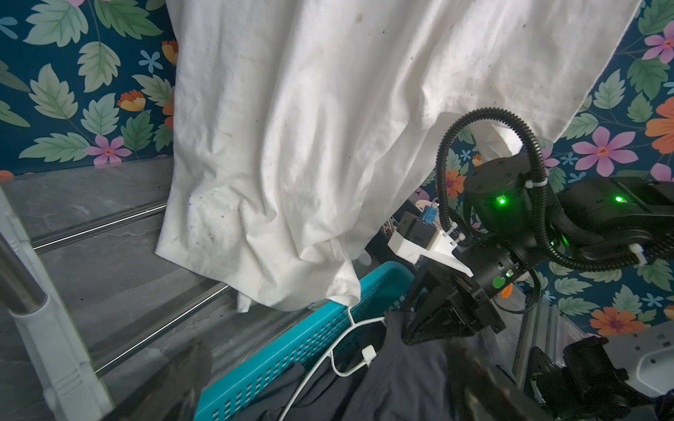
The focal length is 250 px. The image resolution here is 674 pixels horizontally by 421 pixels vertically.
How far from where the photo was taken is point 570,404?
1.327 feet

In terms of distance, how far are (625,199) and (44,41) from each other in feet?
2.184

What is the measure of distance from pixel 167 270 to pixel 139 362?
111 mm

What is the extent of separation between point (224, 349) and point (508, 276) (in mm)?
347

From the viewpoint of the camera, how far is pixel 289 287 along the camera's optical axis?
1.169ft

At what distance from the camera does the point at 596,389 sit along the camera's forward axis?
0.373 meters

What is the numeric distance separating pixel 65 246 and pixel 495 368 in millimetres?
462

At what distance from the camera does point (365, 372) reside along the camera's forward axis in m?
0.293

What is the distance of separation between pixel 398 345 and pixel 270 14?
1.240 feet

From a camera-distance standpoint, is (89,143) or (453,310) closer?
(453,310)

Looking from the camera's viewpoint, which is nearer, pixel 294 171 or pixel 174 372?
pixel 174 372

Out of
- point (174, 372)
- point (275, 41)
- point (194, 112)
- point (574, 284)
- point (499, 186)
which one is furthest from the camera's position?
point (574, 284)

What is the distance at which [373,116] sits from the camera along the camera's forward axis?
29.0 centimetres

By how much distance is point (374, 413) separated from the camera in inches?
10.45

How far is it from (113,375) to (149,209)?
0.723 feet

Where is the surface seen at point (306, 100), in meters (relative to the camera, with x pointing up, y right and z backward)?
(0.122, -0.037, -0.294)

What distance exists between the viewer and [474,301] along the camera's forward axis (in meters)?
0.254

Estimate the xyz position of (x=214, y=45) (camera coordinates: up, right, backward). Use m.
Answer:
(0.176, -0.139, -0.280)

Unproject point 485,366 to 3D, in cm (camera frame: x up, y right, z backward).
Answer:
(-4.3, 4.4, -7.5)

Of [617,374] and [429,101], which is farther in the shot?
[617,374]

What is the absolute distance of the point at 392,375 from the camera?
0.284 m

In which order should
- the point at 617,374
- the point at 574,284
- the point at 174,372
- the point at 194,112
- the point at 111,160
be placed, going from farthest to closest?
the point at 574,284, the point at 111,160, the point at 617,374, the point at 194,112, the point at 174,372

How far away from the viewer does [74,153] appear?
0.393 metres
